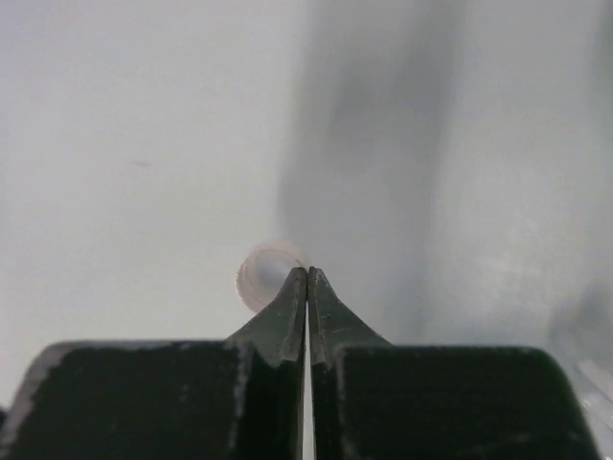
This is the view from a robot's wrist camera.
Input: Compared with point column 581, row 77, is point column 111, row 64 closer to the camera? (Y/N)
Output: N
Input: the camera and point column 147, row 238 less than 10 centimetres apart? (Y/N)
Output: N
Input: How far is point column 581, row 77 located from point column 548, row 280 (cm)? Say it as you would aloud.
Output: Nine centimetres
